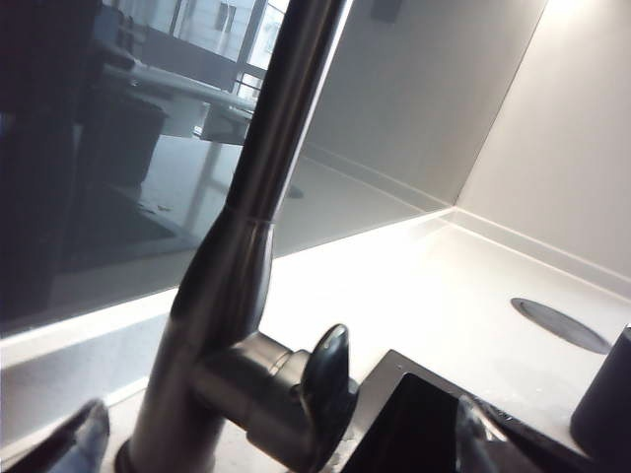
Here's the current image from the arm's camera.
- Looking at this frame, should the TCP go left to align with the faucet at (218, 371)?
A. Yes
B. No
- A
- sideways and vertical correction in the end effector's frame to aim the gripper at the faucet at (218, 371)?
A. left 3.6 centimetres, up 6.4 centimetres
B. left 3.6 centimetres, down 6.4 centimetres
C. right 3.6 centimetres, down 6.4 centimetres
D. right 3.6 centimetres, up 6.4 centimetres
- B
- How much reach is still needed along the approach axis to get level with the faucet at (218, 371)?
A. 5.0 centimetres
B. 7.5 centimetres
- B
